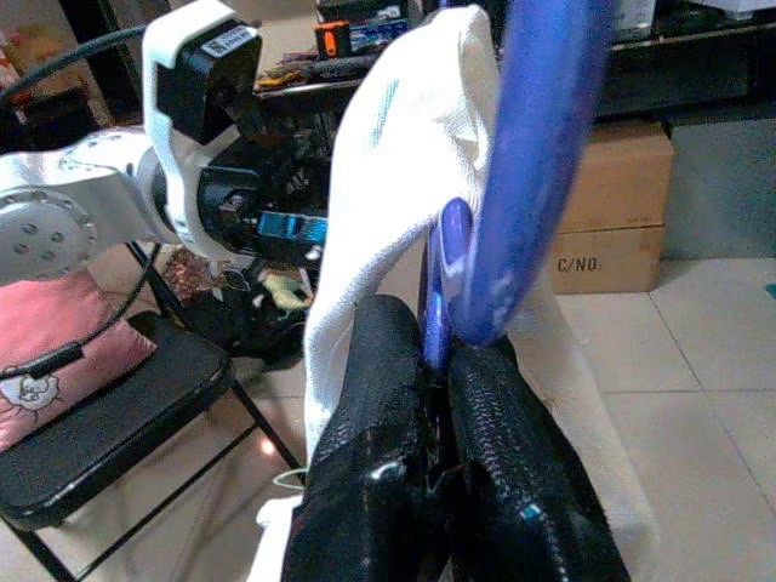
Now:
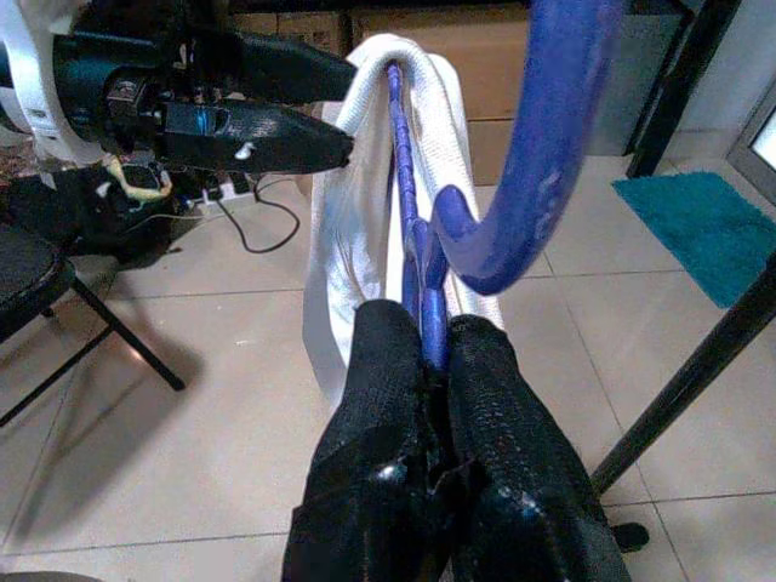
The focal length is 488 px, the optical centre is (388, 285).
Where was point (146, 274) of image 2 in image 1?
[286, 375]
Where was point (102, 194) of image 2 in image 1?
[257, 305]
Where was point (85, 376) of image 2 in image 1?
[231, 468]
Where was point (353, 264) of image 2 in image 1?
hidden
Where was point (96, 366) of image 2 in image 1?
[240, 459]
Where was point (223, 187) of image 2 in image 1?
hidden
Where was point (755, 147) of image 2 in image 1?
out of view
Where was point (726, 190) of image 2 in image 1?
out of view
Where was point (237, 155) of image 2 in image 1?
moved
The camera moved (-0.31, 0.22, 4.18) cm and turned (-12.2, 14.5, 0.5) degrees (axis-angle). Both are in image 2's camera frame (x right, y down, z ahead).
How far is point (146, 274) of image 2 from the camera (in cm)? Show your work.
Match in image 1: (286, 375)
Lens distortion: small
Without the rotation = (286, 375) rotated by (12.2, -14.5, -0.5) degrees = (150, 274)
Disparity in x = 150 − 146 = 4 px, too small to triangulate
Estimated depth ≈ 120.1 cm
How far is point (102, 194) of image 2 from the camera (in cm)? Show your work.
Match in image 1: (257, 305)
Lens distortion: small
Without the rotation = (257, 305) rotated by (12.2, -14.5, -0.5) degrees = (108, 198)
Disparity in x = 108 − 102 = 6 px, too small to triangulate
Estimated depth ≈ 115.3 cm
